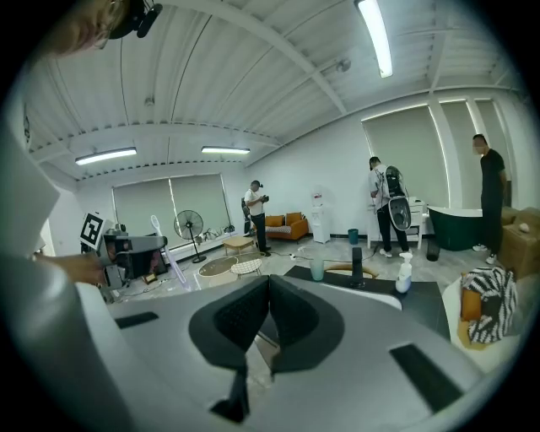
Q: Under 3 feet from the camera, pixel x=350, y=260? Answer yes or no.
A: No
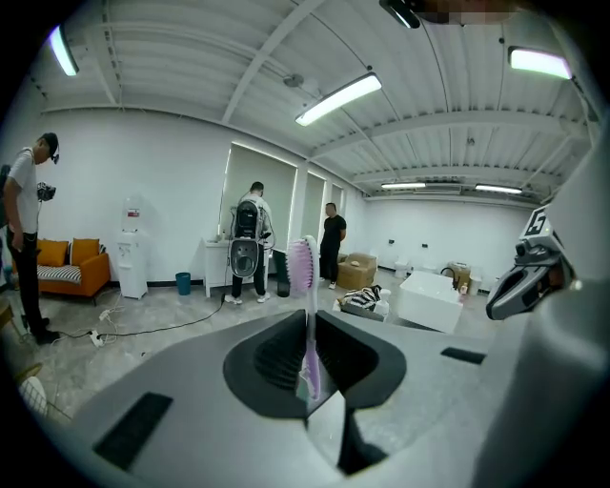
Q: Under 11 feet from the camera, pixel x=272, y=291? Answer yes or no.
A: Yes
